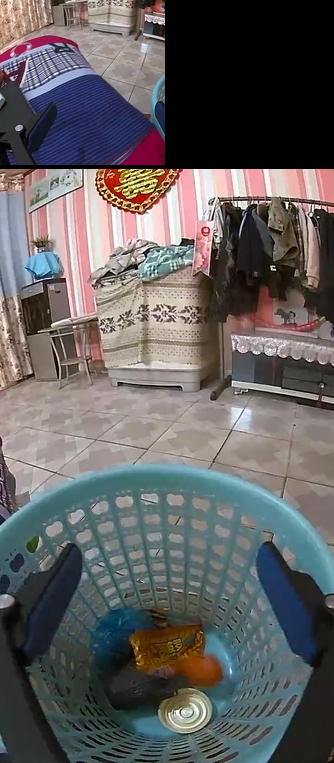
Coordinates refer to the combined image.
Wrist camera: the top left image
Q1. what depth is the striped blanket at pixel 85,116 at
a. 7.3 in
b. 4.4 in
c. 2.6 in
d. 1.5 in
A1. a

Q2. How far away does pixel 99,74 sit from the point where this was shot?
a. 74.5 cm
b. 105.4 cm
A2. b

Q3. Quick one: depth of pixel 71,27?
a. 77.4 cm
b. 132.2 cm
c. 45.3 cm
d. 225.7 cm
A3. d

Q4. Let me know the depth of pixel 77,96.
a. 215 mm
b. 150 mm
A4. a

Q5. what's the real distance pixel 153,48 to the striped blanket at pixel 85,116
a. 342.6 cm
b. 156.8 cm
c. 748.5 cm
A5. b

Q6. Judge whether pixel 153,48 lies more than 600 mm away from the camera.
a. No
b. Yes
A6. b

